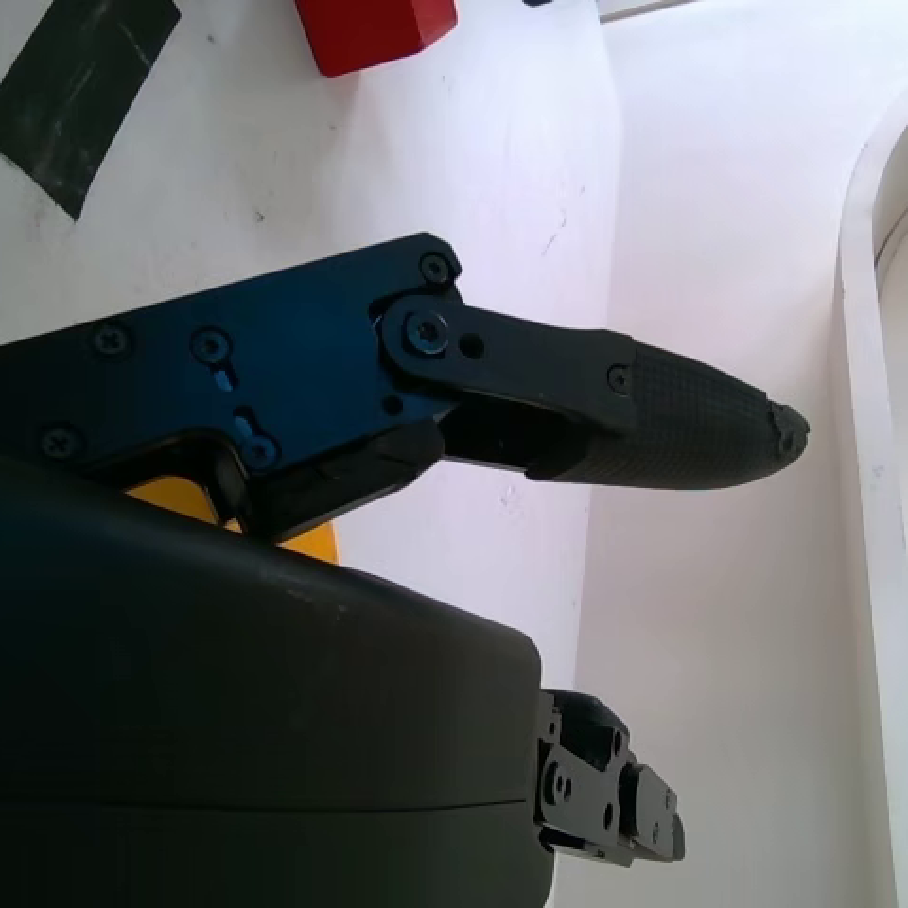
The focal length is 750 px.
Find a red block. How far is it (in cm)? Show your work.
Position in the image: (356, 36)
Edges: (309, 37), (437, 37)
Size in pixels = 437 - 309 = 128 px
True size ≈ 5.0 cm
Depth = focal length × true size / size in pixels = 750 × 5.0 / 128 = 29.3 cm
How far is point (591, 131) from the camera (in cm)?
77.3
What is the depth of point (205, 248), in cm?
23.2
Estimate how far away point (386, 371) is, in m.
0.09
